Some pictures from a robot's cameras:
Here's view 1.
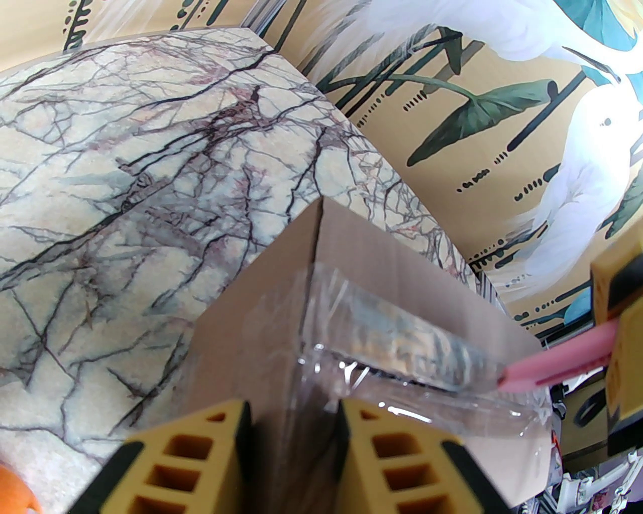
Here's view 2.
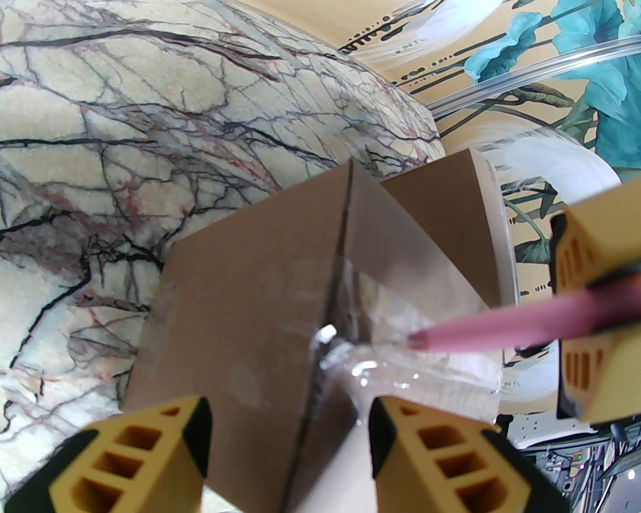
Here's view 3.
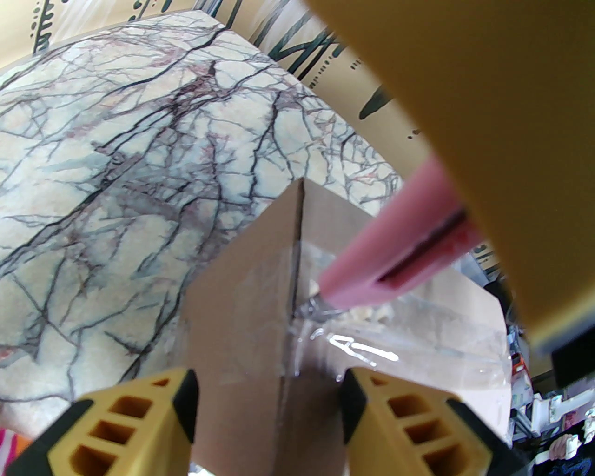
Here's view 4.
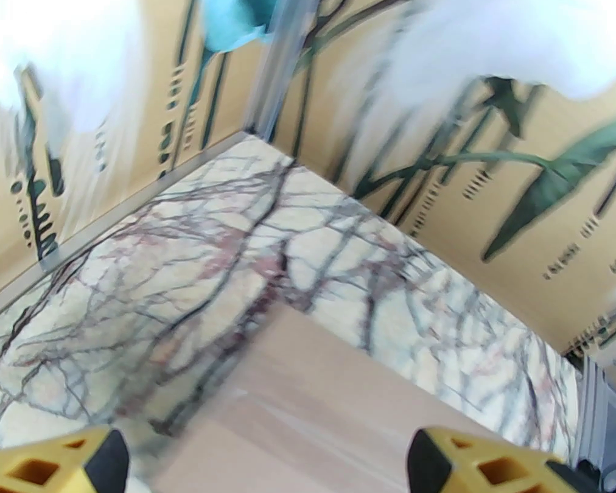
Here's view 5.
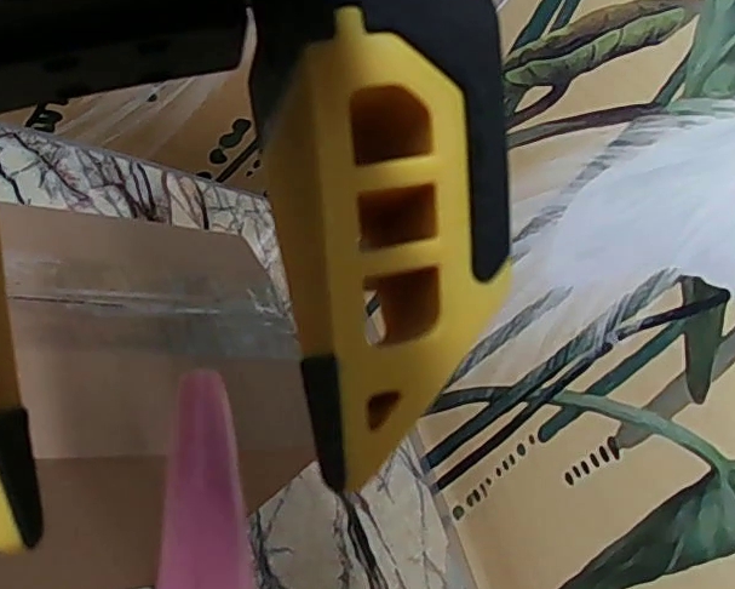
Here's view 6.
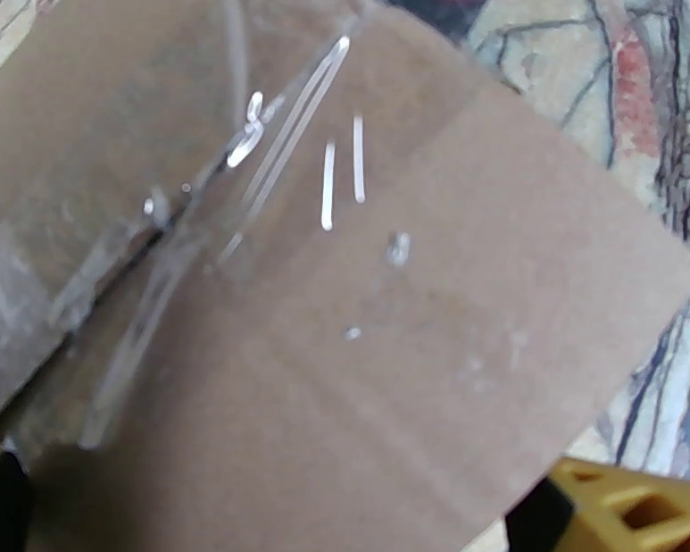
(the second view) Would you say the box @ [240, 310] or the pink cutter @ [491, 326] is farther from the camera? the box
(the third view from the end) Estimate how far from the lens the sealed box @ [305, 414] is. 19.4 centimetres
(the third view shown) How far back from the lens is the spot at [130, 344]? 20.5 centimetres
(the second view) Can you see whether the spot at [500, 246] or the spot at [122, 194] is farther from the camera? the spot at [500, 246]
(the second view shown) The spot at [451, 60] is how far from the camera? 58.7 centimetres
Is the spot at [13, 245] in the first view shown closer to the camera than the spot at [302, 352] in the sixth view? no
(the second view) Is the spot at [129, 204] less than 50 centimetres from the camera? yes
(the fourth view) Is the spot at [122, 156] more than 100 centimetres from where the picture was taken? no
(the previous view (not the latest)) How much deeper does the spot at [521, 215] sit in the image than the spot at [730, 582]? 21.7 centimetres
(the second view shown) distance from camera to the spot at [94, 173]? 20.3 centimetres
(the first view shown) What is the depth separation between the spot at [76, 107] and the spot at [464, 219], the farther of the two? 36.2 centimetres
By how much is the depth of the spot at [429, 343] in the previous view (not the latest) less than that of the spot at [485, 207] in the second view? 18.4 centimetres
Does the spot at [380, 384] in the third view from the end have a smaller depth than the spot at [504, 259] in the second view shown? yes
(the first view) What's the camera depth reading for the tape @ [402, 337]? 11.2 centimetres
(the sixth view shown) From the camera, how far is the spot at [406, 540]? 7.7 centimetres
